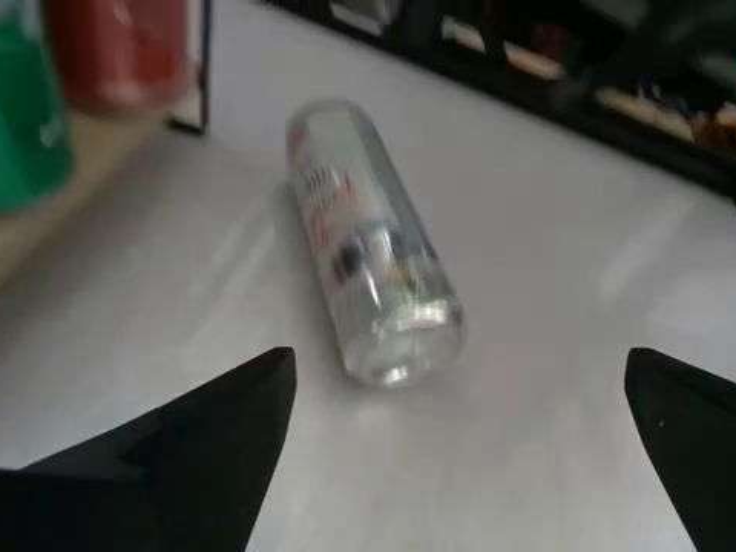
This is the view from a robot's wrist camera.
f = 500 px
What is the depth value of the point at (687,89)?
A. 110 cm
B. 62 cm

B

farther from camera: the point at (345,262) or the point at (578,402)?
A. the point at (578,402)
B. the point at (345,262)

A

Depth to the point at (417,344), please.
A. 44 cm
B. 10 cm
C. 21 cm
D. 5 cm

C

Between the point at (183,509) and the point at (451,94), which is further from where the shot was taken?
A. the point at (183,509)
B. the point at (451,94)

B

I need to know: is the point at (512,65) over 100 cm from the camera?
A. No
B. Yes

A

